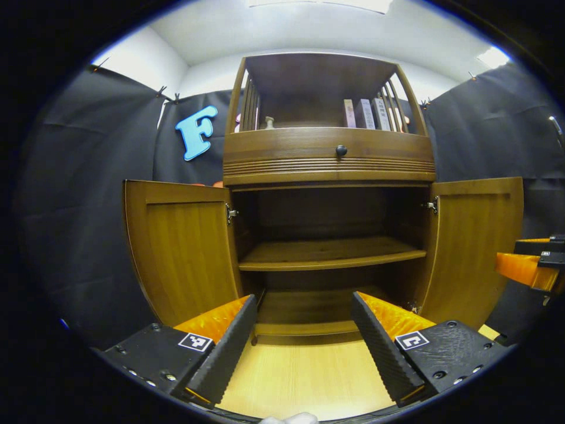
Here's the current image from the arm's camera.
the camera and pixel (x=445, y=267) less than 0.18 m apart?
no
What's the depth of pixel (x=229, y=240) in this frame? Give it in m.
approximately 0.411 m
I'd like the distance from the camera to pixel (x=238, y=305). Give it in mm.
approximately 131 mm
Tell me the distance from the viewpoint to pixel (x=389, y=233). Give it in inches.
approximately 25.6 in
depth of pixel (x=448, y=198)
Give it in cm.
approximately 29.9 cm
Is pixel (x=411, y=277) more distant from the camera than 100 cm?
no
